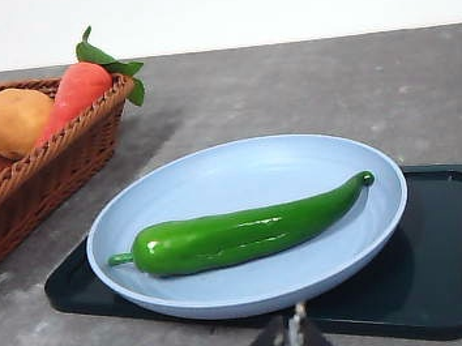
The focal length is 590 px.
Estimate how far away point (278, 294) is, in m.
0.292
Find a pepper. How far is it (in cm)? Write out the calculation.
Position in the image: (172, 247)
Endpoints: (116, 264), (352, 204)
Apparent size = sqrt((352 - 116)^2 + (264 - 204)^2) = 244 px
Actual size ≈ 15.0 cm
Depth = focal length * actual size / apparent size = 590 * 15.0 / 244 = 36.3 cm
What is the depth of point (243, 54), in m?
0.752
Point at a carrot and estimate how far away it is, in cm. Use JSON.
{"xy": [86, 80], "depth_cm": 50.5}
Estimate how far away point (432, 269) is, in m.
0.325
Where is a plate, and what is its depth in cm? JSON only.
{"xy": [246, 174], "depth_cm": 44.0}
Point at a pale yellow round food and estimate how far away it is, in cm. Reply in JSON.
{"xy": [11, 119], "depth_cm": 50.4}
